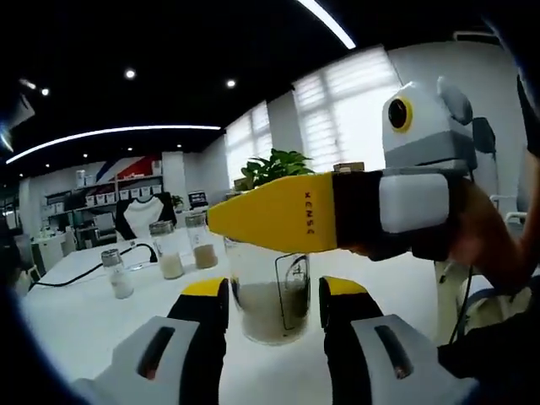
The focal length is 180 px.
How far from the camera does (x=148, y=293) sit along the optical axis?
0.240 metres

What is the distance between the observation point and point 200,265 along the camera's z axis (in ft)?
1.202

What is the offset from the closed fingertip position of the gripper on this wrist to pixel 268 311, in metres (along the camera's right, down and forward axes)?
(-0.001, 0.010, -0.041)

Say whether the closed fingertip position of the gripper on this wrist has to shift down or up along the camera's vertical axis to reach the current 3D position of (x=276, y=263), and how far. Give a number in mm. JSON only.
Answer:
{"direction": "up", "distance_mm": 21}

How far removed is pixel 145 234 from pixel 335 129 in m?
2.514

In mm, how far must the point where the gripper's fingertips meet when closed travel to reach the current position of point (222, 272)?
263

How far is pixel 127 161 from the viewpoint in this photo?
3.745 meters

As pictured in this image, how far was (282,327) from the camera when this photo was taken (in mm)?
83

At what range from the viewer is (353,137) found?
2.125 m

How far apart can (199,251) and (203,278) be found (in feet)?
0.236

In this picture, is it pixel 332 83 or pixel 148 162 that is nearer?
pixel 332 83

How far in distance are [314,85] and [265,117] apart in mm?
1222

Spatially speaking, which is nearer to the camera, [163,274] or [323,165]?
[163,274]

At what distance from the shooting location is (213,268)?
36.8 cm

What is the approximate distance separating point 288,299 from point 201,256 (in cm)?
34.1

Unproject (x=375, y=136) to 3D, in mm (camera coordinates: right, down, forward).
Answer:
(1276, -830, 1900)

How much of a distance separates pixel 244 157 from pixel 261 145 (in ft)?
2.187

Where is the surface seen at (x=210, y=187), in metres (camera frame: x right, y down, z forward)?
(-2.059, -0.426, 5.366)

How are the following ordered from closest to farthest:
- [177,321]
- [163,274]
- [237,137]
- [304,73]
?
[177,321] → [163,274] → [304,73] → [237,137]

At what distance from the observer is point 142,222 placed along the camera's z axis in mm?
924

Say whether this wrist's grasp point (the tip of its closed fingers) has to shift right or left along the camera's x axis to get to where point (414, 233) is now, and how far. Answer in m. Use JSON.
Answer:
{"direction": "right", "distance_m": 0.052}

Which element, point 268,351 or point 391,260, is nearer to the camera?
point 268,351

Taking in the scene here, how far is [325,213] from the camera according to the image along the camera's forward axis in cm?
5.6

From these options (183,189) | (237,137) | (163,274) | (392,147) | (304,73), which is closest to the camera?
(392,147)

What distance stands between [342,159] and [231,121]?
3.038 meters

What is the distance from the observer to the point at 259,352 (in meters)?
0.129

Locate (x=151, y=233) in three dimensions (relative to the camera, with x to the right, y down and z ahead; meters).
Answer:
(-0.257, 0.067, 0.298)
